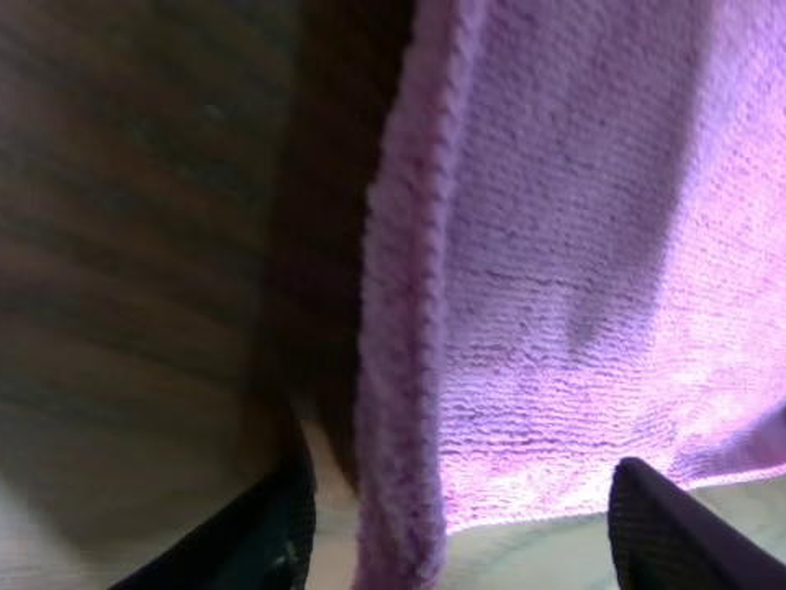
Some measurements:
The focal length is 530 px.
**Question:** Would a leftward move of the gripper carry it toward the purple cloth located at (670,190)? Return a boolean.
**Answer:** false

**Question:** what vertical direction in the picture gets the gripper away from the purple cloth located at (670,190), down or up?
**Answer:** down

